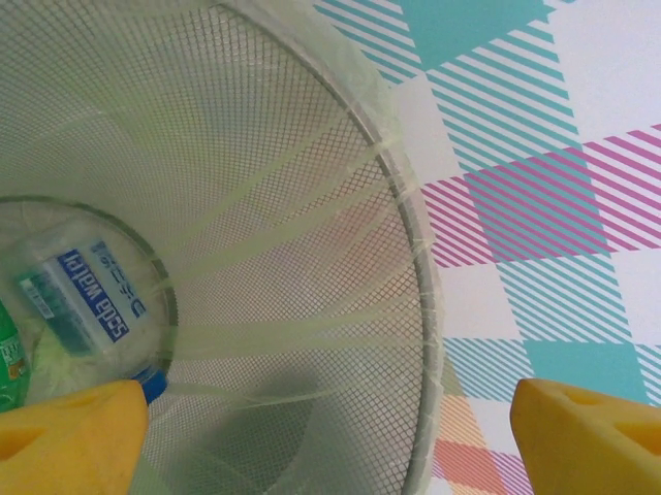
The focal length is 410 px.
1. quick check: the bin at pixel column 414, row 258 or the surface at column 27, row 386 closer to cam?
I'd say the bin at pixel column 414, row 258.
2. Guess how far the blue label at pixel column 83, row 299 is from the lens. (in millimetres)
I'd estimate 306 millimetres.
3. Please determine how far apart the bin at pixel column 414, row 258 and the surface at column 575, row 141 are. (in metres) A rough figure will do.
0.16 metres or so.
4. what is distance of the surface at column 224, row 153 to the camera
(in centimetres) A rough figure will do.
Roughly 24 centimetres from the viewpoint.
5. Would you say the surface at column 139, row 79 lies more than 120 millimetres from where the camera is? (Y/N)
Y
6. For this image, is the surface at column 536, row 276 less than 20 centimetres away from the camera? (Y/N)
N
